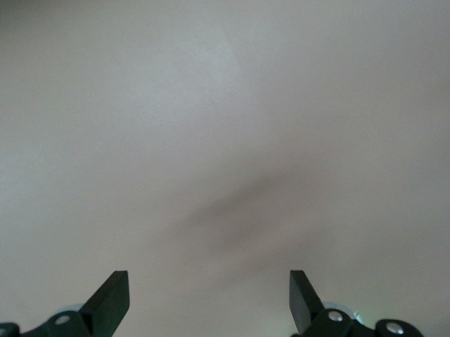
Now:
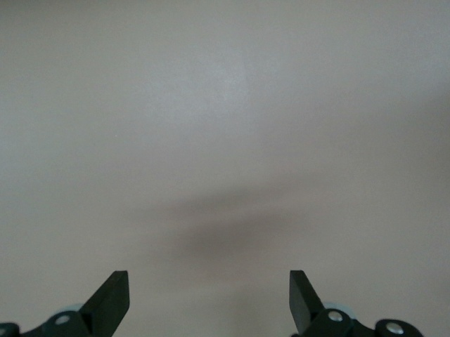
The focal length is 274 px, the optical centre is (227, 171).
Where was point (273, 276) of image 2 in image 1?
[313, 242]
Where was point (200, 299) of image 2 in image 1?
[248, 282]
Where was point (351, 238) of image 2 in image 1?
[381, 184]
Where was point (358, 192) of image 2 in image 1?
[378, 137]
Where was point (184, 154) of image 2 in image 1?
[194, 148]
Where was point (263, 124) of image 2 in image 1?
[264, 96]
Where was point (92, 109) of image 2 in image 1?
[91, 130]
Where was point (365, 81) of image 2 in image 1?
[357, 20]
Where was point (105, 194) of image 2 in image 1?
[130, 208]
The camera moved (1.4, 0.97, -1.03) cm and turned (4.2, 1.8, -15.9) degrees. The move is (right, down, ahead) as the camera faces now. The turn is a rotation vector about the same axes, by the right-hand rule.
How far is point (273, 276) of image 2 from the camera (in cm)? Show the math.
Same point in image 1: (313, 242)
Lens distortion: small
With the camera's turn undone = (313, 242) rotated by (-4.2, -1.8, 15.9) degrees = (280, 283)
Disparity in x = 280 − 273 = 7 px, too small to triangulate
Depth by eye ≈ 57.9 cm
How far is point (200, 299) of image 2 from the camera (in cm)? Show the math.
Same point in image 1: (248, 282)
Lens distortion: small
With the camera's turn undone = (248, 282) rotated by (-4.2, -1.8, 15.9) degrees = (205, 306)
Disparity in y = 306 − 299 = 7 px, too small to triangulate
Depth by eye ≈ 58.5 cm
